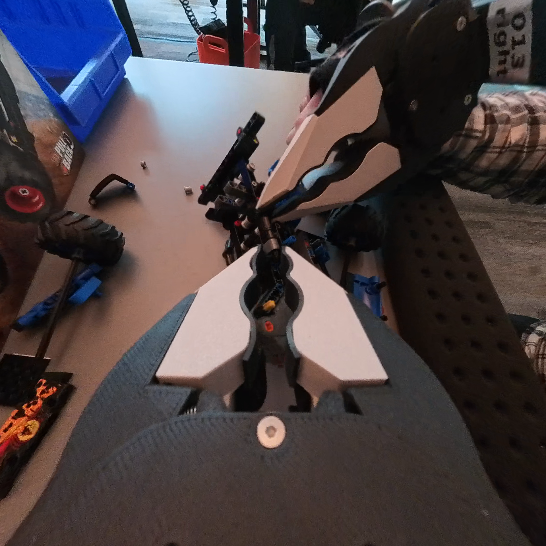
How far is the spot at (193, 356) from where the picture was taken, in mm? 69 mm
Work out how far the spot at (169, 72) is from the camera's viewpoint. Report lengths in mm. 389 mm
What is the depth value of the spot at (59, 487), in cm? 4.5 cm
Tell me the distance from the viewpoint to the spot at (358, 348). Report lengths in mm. 72 mm
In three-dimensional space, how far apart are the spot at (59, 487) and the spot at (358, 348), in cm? 7.6 cm
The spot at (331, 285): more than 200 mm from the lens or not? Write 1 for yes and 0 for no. 0
